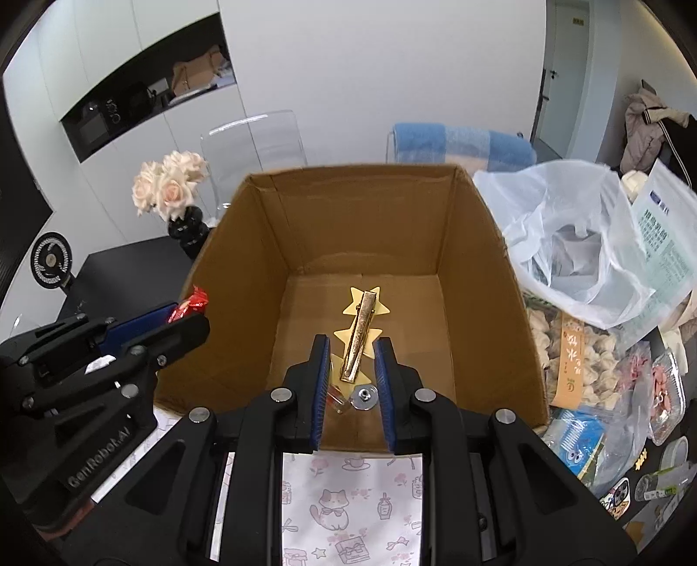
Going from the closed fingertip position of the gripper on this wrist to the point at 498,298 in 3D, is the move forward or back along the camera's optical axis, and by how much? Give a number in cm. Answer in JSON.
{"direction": "forward", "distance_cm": 7.1}

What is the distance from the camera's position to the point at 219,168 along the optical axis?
117.0 cm

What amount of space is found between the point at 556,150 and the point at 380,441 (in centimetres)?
314.2

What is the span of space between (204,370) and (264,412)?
0.187 m

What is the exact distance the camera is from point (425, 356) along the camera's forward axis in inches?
13.68

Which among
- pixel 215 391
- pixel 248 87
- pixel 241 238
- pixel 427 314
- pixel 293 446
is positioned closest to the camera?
pixel 293 446

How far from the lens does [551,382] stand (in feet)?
0.883

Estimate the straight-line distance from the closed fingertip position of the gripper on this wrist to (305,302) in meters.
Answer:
0.303

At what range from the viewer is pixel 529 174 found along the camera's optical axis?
42.4 cm

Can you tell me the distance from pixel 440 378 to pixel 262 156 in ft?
3.957

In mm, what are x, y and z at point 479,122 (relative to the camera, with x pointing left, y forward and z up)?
(-633, 1028, 747)

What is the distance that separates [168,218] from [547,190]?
28.40 inches

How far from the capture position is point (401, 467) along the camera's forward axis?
0.268m

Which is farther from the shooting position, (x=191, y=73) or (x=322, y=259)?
(x=191, y=73)

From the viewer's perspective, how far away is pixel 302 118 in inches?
40.27

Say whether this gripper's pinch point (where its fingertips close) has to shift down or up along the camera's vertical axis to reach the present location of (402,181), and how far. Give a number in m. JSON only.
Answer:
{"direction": "up", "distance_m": 0.151}

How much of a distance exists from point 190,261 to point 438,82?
1.160 meters

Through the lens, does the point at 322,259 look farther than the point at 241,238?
Yes

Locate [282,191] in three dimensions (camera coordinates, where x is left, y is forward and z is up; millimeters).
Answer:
(84, 325, 109)

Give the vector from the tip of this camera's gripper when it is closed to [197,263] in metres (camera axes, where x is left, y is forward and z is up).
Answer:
(0.140, 0.089, 0.049)

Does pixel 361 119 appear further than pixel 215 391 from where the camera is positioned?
Yes

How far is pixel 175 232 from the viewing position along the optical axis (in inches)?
18.96

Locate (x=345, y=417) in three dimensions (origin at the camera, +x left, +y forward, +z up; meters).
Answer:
(0.004, 0.310, -0.180)

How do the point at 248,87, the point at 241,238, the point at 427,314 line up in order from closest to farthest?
the point at 241,238
the point at 427,314
the point at 248,87

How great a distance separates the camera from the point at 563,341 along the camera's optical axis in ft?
0.963

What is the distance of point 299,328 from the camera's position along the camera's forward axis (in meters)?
0.396

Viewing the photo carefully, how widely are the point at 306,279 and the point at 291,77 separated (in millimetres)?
944
